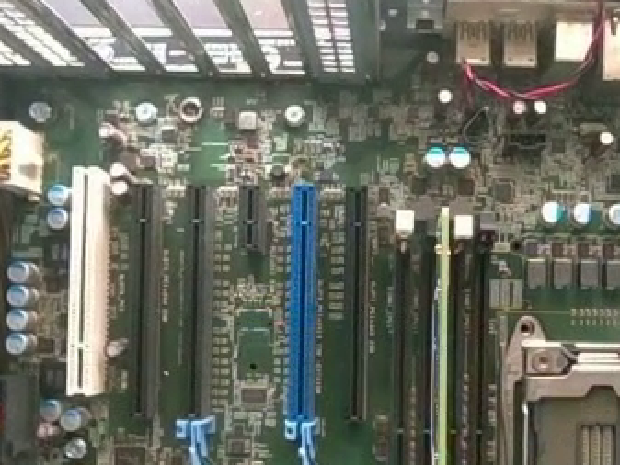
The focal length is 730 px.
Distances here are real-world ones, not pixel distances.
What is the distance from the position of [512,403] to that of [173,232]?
150 mm

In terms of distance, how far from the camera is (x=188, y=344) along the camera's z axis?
289 millimetres

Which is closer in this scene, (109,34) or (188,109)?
(109,34)

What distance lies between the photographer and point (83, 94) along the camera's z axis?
0.308 metres

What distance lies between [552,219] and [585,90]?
2.11 inches

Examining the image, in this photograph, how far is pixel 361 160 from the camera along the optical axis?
0.294 meters

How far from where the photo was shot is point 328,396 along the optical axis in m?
0.282

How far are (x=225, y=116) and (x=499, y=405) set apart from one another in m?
0.158

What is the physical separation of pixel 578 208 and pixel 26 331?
221 mm

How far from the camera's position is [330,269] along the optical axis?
289 millimetres

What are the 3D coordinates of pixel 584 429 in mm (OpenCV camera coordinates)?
(107, 77, 268)

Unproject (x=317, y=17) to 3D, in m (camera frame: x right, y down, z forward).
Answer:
(0.003, -0.067, 0.238)

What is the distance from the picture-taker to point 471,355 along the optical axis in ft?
0.907

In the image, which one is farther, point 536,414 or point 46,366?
point 46,366

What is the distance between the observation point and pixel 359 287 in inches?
11.15

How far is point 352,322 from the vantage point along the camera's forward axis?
0.928ft

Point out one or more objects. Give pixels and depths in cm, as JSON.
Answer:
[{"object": "square silver metal processor socket", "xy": [589, 445], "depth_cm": 26.7}]
